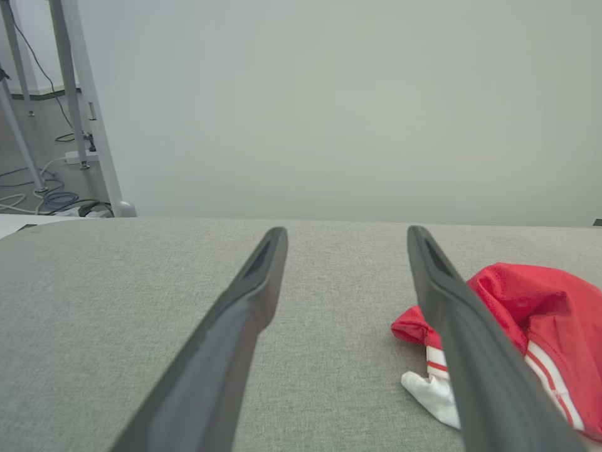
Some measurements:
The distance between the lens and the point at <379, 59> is 53.8 cm.
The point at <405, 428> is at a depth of 21.1 cm.
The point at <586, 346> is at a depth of 20.4 cm.
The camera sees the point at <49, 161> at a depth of 153.4 cm.
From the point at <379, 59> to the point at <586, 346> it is 52.5 cm.
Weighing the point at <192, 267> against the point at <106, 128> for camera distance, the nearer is the point at <192, 267>.
